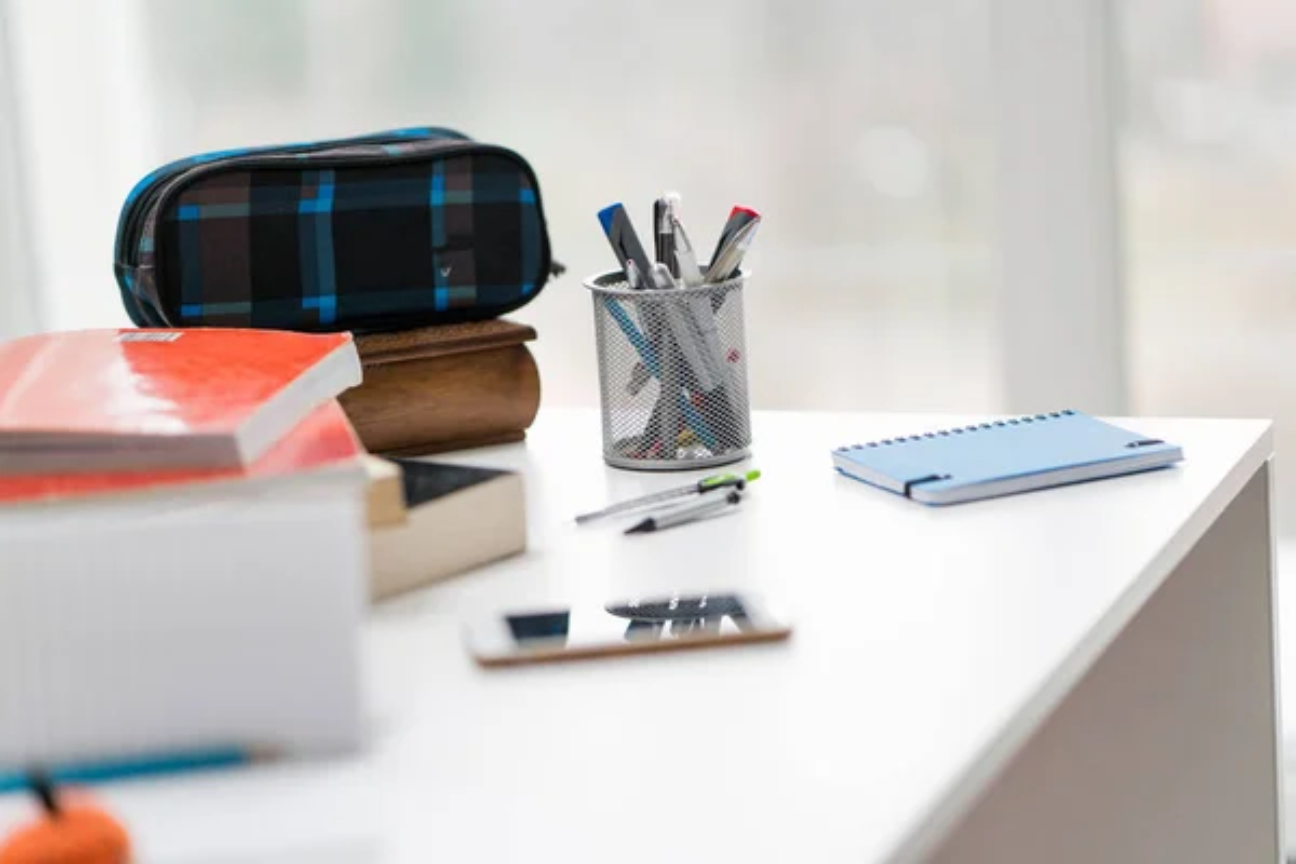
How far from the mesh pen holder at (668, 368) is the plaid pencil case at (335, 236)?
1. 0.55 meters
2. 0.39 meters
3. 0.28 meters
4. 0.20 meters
4.

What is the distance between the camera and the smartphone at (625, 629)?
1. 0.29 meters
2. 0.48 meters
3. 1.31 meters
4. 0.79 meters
3.

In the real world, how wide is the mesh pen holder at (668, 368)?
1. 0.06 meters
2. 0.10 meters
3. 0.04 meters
2.

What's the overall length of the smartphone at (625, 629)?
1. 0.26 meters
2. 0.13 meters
2.

